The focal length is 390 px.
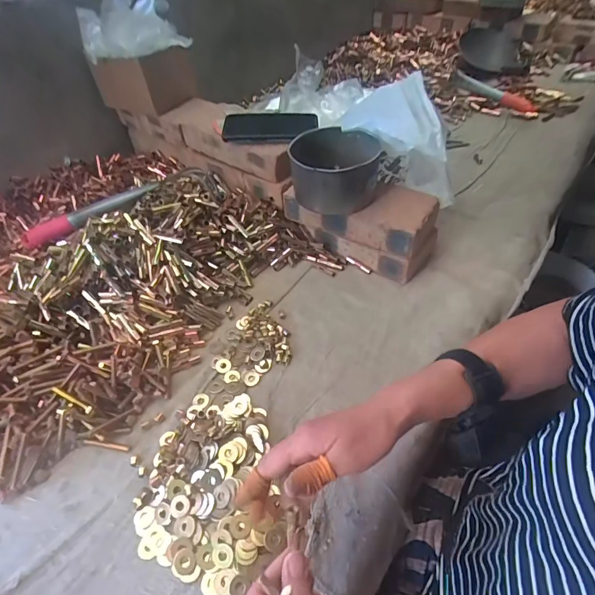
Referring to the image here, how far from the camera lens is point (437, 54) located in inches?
47.88

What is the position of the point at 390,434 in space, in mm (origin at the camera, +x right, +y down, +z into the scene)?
(78, 116, 331)

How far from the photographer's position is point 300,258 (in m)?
0.677

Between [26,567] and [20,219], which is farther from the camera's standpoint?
[20,219]

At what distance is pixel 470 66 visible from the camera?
1070 mm

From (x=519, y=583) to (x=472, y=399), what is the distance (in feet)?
0.459

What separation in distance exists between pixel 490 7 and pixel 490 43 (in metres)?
0.107

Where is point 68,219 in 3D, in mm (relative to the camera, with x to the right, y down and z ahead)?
(-356, -121, 609)

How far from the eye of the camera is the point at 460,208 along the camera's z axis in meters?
0.729

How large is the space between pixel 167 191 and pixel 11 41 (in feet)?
1.266

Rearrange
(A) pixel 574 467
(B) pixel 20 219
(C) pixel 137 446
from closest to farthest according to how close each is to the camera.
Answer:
(A) pixel 574 467, (C) pixel 137 446, (B) pixel 20 219

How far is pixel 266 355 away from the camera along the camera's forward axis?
0.546 metres

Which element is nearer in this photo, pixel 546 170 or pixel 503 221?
pixel 503 221

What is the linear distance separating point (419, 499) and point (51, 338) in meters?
0.513

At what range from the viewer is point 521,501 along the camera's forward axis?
323 mm

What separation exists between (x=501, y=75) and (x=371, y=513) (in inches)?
45.68

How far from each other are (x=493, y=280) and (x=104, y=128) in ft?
2.613

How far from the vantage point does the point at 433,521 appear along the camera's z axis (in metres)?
0.445

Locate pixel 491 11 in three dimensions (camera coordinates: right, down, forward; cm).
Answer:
(53.4, -78.7, 107.8)

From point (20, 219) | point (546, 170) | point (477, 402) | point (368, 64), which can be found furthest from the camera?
point (368, 64)

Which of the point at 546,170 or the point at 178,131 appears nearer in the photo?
the point at 178,131

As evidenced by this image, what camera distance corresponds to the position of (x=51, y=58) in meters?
0.706

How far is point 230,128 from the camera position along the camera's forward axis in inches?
27.78
